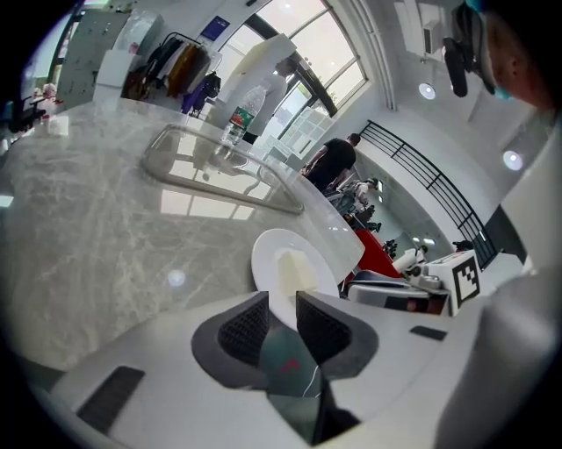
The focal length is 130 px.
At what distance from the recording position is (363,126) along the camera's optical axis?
3.887m

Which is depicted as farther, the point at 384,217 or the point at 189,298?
the point at 384,217

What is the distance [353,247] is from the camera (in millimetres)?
490

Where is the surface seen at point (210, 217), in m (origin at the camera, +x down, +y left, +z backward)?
(-0.007, 0.088, -0.151)

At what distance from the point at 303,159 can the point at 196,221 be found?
307.9cm

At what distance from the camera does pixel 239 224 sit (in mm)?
176

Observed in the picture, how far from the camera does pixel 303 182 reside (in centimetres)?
73.2

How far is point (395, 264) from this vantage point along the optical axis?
3.930ft

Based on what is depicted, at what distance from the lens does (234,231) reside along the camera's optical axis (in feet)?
0.530

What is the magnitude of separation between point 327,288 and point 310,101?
172.01 inches

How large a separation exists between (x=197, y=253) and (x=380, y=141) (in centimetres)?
574.5

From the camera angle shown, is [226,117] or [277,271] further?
[226,117]

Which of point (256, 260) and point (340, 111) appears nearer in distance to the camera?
point (256, 260)

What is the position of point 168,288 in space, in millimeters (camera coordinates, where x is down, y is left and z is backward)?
(51, 87, -76)

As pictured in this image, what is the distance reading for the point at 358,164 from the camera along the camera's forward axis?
17.603 ft

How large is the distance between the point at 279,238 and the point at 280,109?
154.01 inches

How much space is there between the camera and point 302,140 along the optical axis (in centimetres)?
281.6
